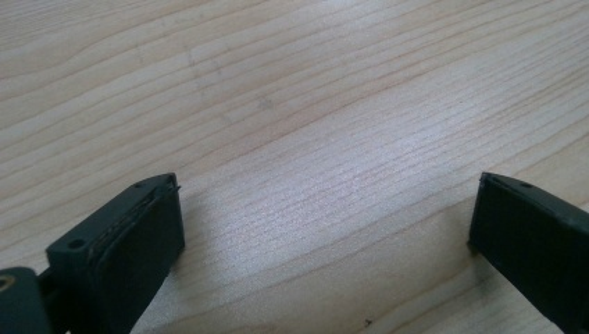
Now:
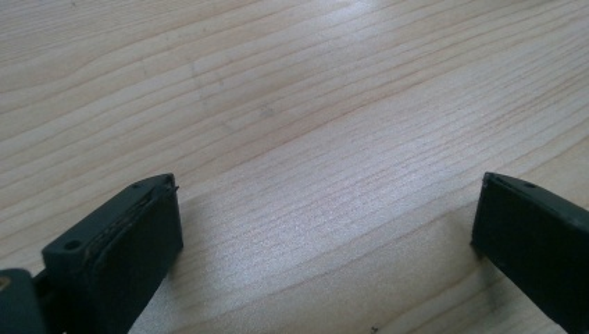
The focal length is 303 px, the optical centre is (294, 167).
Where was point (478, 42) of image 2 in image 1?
[484, 31]
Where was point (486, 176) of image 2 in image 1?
[483, 175]
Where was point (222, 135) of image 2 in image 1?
[221, 127]
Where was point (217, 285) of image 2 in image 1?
[215, 278]
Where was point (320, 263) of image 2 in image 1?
[316, 257]
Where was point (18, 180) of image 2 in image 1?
[17, 171]
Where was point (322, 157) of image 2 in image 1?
[321, 151]
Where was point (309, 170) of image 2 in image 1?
[307, 164]
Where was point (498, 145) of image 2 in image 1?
[498, 140]
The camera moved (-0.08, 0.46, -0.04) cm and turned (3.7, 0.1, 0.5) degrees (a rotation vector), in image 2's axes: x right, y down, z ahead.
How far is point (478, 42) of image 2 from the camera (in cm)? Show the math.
In image 1: (484, 31)
Lens distortion: small
With the camera's turn undone = (484, 31) rotated by (-3.7, -0.1, -0.5) degrees = (477, 52)
Shift in y = 52 − 42 = 10 px
Pixels from centre = 52 − 167 = -115 px
Depth = (focal length × move down − pixels from centre × move ahead) ÷ shift = (303 × 0.46 − (-115) × (-0.04)) ÷ 10 = (139.38 − 4.6) ÷ 10 = 134.78 ÷ 10 = 13.5 cm
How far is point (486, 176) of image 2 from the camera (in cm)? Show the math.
In image 1: (483, 175)
Lens distortion: small
With the camera's turn undone = (483, 175) rotated by (-3.7, -0.1, -0.5) degrees = (483, 193)
Shift in y = 193 − 176 = 17 px
Pixels from centre = 193 − 167 = 26 px
Depth = (focal length × move down − pixels from centre × move ahead) ÷ shift = (303 × 0.46 − 26 × (-0.04)) ÷ 17 = (139.38 − (-1.04)) ÷ 17 = 140.42 ÷ 17 = 8.3 cm
